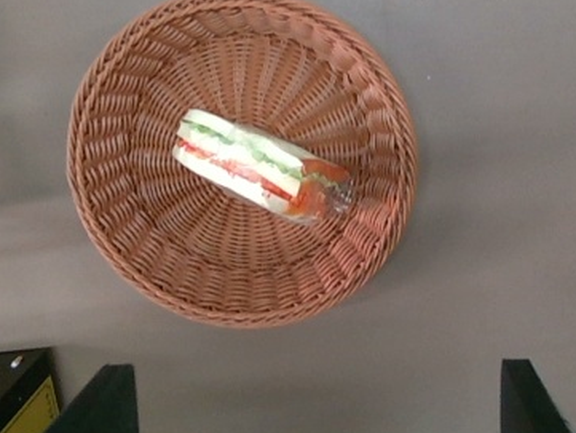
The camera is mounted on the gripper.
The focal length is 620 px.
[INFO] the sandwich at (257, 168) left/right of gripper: left
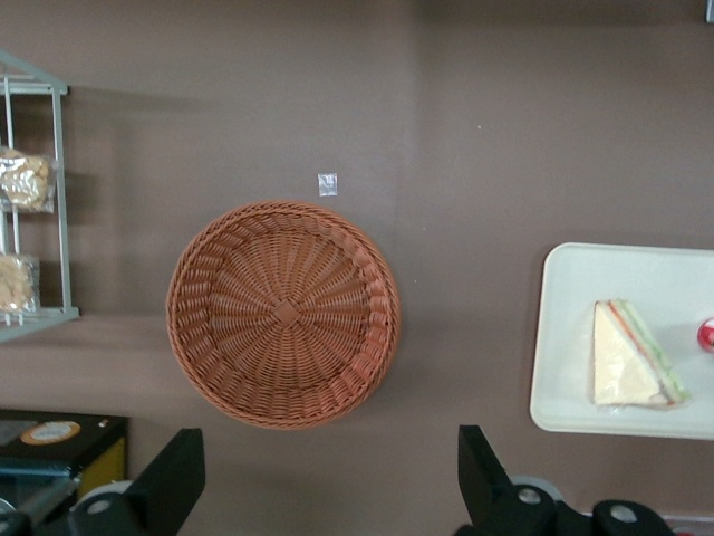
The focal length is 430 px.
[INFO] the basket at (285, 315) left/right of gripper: left
